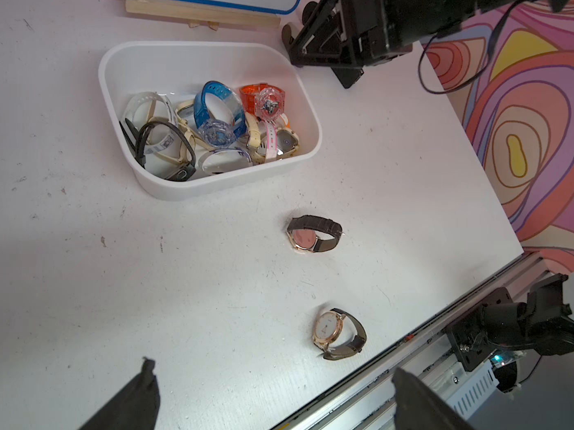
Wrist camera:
Query: Gripper yanks the watch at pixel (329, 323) sideways, camera view: which way does it go, right or left?
Result: left
Query: Would the part of the storage box at pixel (169, 68) be in the half of this photo touching the neighbouring image if the neighbour went on the right?
Result: no
Query: Which half of the frame is the worse place to drop a tool that must not touch the part of the storage box at pixel (169, 68), left or right?
Result: left
